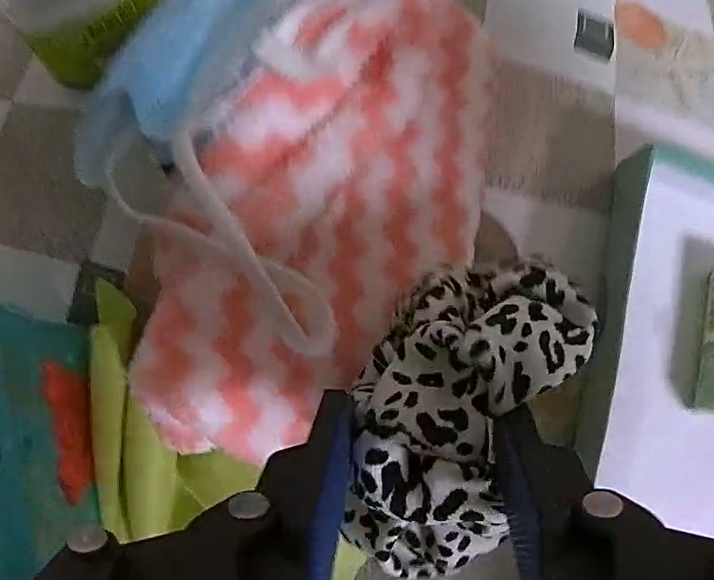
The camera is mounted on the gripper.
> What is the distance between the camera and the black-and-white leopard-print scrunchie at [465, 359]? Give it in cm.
I'd estimate 11.4 centimetres.
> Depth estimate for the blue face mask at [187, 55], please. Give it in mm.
Somewhere near 121 millimetres.
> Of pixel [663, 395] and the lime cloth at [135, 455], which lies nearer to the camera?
The closer one is the lime cloth at [135, 455].
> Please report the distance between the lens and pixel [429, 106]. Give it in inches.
It's 6.1 inches away.
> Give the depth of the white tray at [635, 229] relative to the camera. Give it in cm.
I'd estimate 17.0 centimetres.
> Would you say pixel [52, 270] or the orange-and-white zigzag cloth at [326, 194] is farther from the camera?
That's pixel [52, 270].
